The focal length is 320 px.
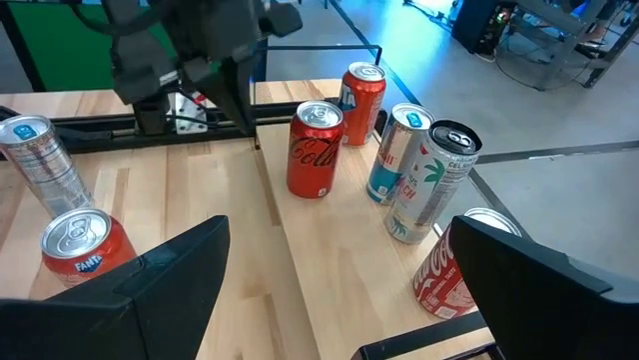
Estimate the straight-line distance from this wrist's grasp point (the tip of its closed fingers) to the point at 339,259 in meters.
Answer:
0.289

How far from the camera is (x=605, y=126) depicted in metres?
2.389

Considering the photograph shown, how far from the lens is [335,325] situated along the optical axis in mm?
332

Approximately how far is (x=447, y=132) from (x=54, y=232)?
0.381 meters

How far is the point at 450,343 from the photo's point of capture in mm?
210

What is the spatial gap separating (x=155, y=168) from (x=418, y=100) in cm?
217.1

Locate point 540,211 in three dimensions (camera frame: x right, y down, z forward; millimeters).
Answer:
(1182, 184, 1699)

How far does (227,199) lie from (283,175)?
94 mm

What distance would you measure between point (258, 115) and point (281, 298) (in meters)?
0.355

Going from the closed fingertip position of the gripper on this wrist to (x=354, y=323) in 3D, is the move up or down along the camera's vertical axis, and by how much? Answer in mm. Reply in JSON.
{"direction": "down", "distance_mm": 134}

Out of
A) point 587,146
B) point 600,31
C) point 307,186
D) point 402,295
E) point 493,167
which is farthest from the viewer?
point 600,31

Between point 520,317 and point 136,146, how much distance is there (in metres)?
0.583

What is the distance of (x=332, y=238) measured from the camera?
1.333ft

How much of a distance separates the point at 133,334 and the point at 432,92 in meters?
2.665

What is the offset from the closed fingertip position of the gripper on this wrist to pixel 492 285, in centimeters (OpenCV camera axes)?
(3.6, 1.1, -2.3)

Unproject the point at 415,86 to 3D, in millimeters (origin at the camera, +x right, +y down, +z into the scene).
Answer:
(768, -699, 2518)

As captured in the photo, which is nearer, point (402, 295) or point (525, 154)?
point (402, 295)

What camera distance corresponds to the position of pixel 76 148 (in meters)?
0.508

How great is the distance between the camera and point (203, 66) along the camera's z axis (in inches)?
11.35

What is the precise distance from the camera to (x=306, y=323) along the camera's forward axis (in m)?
0.372

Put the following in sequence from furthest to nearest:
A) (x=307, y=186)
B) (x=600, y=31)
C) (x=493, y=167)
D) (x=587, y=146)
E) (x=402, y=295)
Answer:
(x=600, y=31) → (x=587, y=146) → (x=493, y=167) → (x=307, y=186) → (x=402, y=295)

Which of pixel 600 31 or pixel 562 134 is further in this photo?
pixel 600 31

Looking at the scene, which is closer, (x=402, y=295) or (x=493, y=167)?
(x=402, y=295)

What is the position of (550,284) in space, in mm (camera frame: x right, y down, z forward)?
(49, 23, 68)

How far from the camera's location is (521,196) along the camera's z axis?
1.763m

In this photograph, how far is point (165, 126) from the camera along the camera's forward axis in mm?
542

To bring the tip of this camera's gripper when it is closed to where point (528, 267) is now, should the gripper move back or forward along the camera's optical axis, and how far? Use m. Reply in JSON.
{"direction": "back", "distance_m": 0.036}
